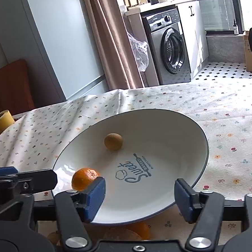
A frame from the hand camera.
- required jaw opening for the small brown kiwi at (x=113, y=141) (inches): 1.1
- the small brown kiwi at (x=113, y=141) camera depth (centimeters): 32.2
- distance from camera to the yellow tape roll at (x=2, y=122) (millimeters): 533
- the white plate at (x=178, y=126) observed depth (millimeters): 298
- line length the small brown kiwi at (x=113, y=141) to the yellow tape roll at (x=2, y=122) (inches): 16.8
